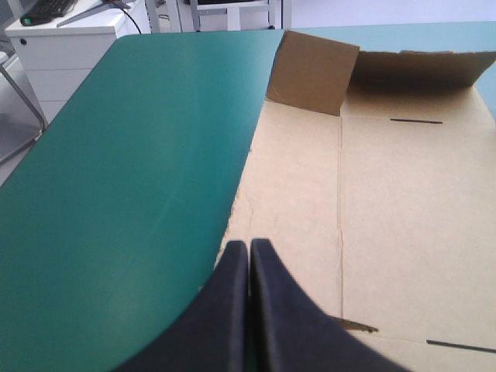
Operator: How close are the fingertips to the teal-green cover at (x=115, y=193), distance-wise, in centimeters?
Robot: 30.7 centimetres.
